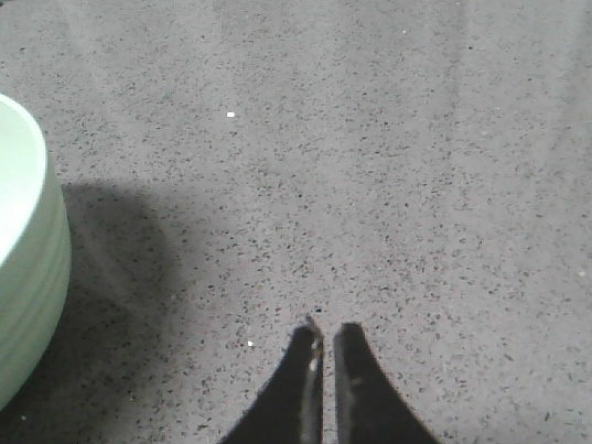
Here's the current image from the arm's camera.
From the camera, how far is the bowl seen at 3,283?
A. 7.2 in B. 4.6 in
A
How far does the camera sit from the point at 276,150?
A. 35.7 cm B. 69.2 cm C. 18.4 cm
A
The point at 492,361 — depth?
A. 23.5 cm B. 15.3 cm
A
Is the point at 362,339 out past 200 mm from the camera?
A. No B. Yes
A
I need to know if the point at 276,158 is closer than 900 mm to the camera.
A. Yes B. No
A
